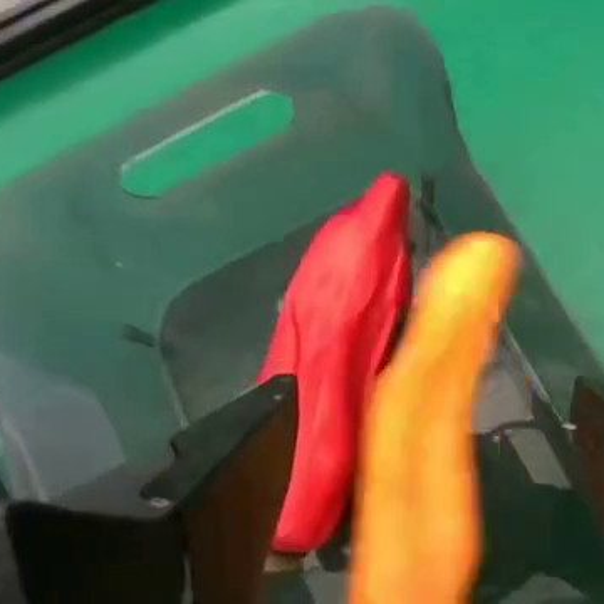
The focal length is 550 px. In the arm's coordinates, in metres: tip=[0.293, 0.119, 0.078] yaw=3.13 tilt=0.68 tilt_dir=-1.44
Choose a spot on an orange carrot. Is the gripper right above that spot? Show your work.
Orange carrot: pixel (432, 418)
Where the gripper would land: (422, 420)
Gap right in the image ≈ 0.002 m
Gap up in the image ≈ 0.000 m
Image right, in the arm's axes = (cos(yaw), sin(yaw)) = (cos(3.13), sin(3.13)) = (-1.000, 0.012)
Image up, in the arm's axes = (-sin(yaw), cos(yaw)) = (-0.012, -1.000)
Move = gap right × image right + gap up × image up = 0.002 × (-1.000, 0.012) + 0.000 × (-0.012, -1.000) = (-0.002, 0.000) m
New position = tip + move = (0.293, 0.119) + (-0.002, 0.000) = (0.291, 0.119) m
Distance to move = √((-0.002)² + 0.000²) = 0.002 m
Lined up (within 0.02 m)? 0.002 < 0.02, so yes
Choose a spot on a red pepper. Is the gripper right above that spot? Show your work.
Red pepper: pixel (339, 363)
Where the gripper would land: (422, 420)
Gap right in the image ≈ -0.022 m
Gap up in the image ≈ 0.016 m
Image right, in the arm's axes = (cos(yaw), sin(yaw)) = (cos(3.13), sin(3.13)) = (-1.000, 0.012)
Image up, in the arm's axes = (-sin(yaw), cos(yaw)) = (-0.012, -1.000)
Move = gap right × image right + gap up × image up = -0.022 × (-1.000, 0.012) + 0.016 × (-0.012, -1.000) = (0.022, -0.016) m
New position = tip + move = (0.293, 0.119) + (0.022, -0.016) = (0.315, 0.103) m
Distance to move = √(0.022² + (-0.016)²) = 0.027 m
Lined up (within 0.02 m)? 0.027 ≥ 0.02, so no
